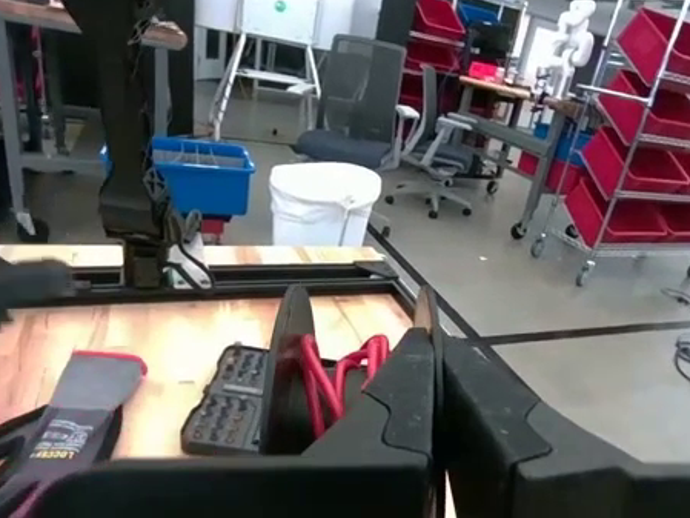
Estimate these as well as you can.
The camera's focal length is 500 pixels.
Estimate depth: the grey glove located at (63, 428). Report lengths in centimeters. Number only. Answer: 45.2
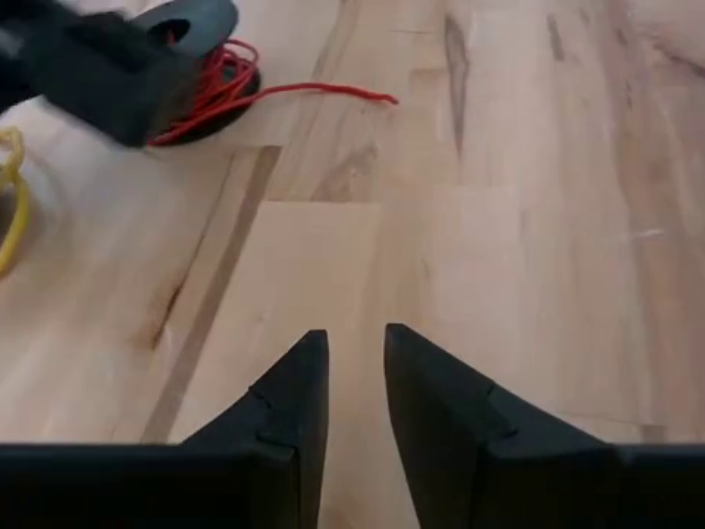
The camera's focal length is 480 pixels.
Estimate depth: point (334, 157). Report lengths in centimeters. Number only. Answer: 18.7
